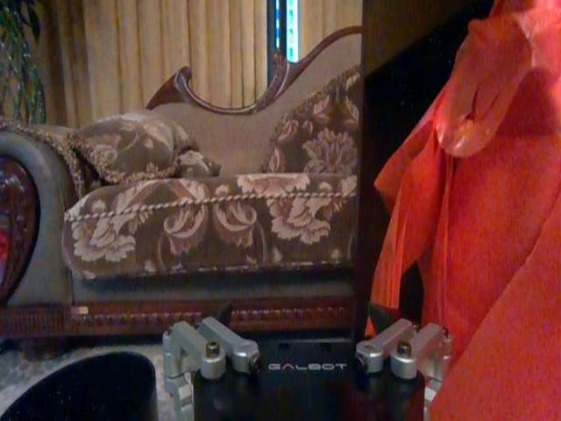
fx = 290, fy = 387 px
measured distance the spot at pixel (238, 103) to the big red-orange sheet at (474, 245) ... 2.31 meters.
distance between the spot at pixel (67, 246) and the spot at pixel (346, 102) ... 1.31 meters.
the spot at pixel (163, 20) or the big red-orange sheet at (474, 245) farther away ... The spot at pixel (163, 20).
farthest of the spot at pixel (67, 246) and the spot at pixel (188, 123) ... The spot at pixel (188, 123).
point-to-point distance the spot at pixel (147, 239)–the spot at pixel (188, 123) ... 1.01 meters.
